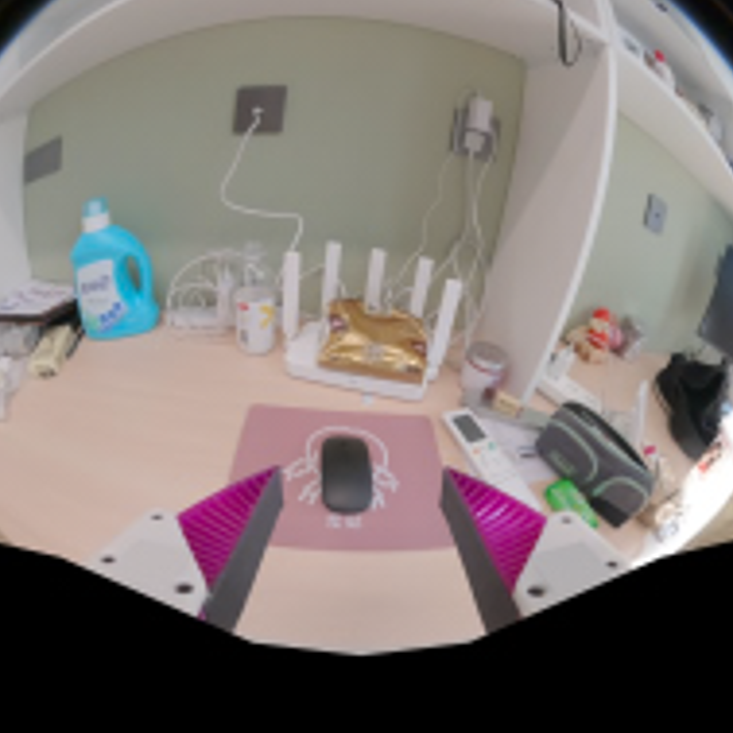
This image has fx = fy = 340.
Q: Figure out the depth difference between the spot at [319, 257] and the closer spot at [548, 541]
Measure in millimeters.
A: 518
Q: In terms of distance to the camera, which is greater: the spot at [382, 176] or the spot at [521, 529]?
A: spot at [382, 176]
Q: What's nearer the camera in this picture, the spot at [409, 595] or the spot at [614, 471]?
A: spot at [409, 595]
Q: For the log: distance between the spot at [521, 529] and the spot at [614, 471] (millimeters)?
A: 347
Q: I'd like the distance from the camera to the spot at [327, 599]. Measure in millimeters.
A: 269
